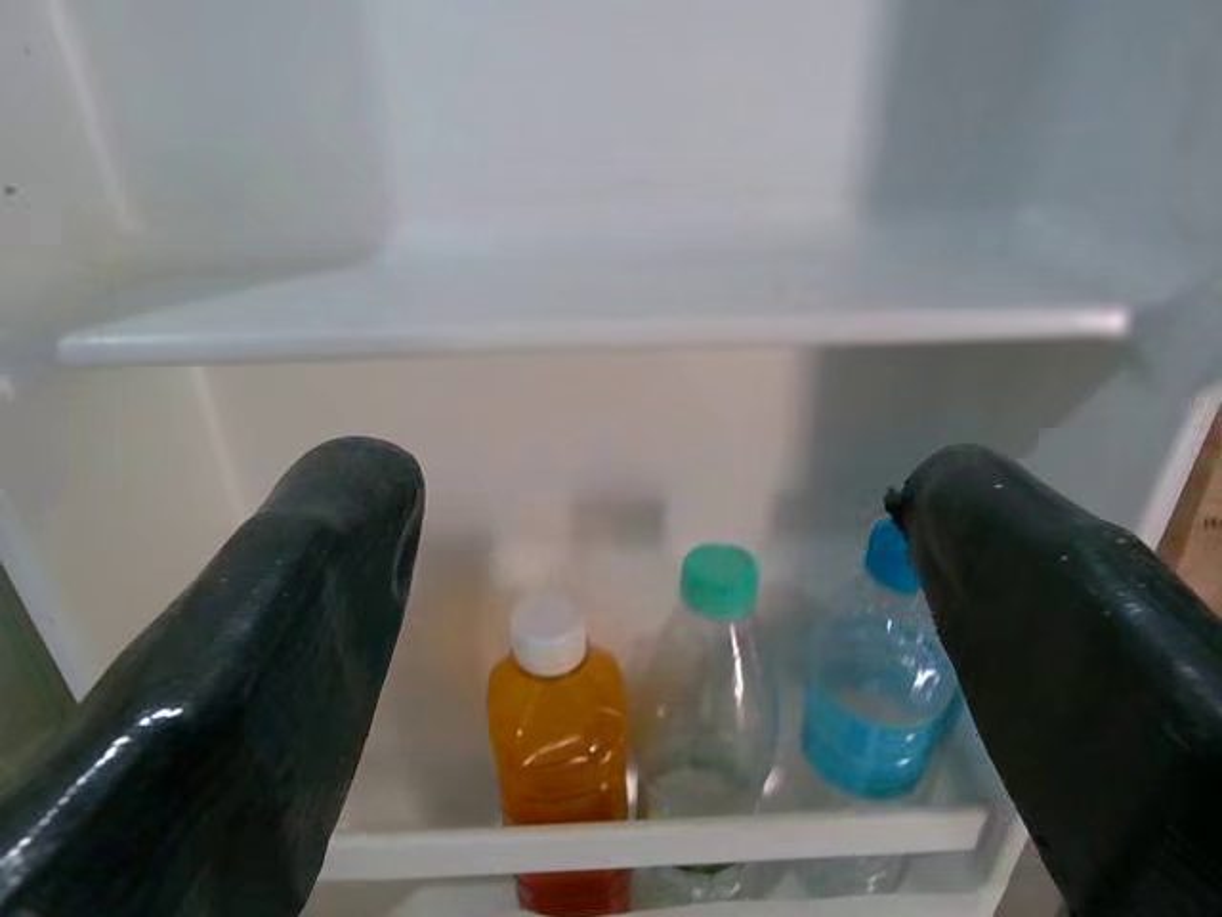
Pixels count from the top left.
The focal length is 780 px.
- If sunlight bounced off a mirror at the blue-capped bottle located at (881,692) and landed on the white cap located at (545,629), which way in the frame would the reflected light travel, left or right?
= left
- A sideways reach starts at the blue-capped bottle located at (881,692) and ends at the white cap located at (545,629). Which image direction is that, right or left?
= left
